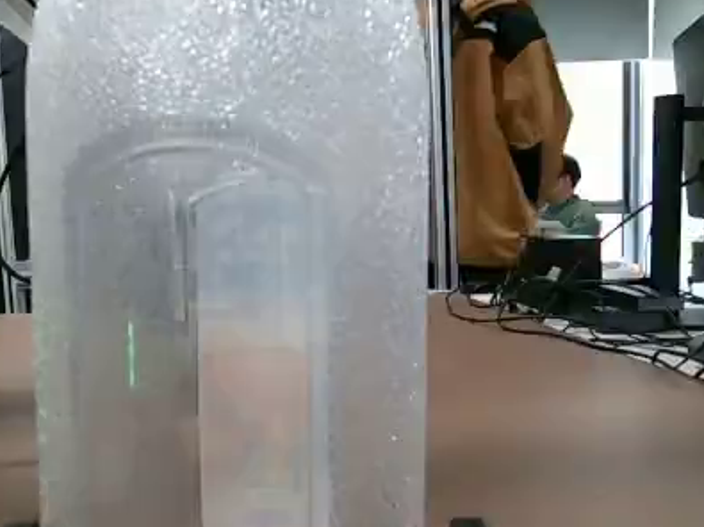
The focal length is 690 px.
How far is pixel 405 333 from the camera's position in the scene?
135 mm

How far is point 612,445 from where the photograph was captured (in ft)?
1.606

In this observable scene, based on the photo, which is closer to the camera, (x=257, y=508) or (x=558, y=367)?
(x=257, y=508)

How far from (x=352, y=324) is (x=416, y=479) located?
3.5 centimetres

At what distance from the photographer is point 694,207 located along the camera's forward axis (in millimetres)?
1125

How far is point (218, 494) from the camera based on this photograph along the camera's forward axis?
0.127 meters

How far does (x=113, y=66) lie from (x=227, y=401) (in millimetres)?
64

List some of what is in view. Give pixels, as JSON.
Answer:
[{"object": "transparent bottle", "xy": [237, 250]}]

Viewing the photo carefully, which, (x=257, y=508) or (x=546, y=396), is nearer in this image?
(x=257, y=508)

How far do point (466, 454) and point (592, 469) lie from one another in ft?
0.263

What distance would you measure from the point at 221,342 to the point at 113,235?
0.091 ft

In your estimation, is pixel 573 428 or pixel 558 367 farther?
pixel 558 367

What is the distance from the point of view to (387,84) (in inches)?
5.10

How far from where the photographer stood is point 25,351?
936 mm

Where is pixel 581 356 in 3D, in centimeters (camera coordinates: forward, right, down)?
(79.9, 25.7, 10.6)

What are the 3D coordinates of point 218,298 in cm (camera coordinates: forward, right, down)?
(12.5, -2.5, 0.6)

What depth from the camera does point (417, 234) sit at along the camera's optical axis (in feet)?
0.443

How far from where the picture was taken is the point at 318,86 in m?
0.126
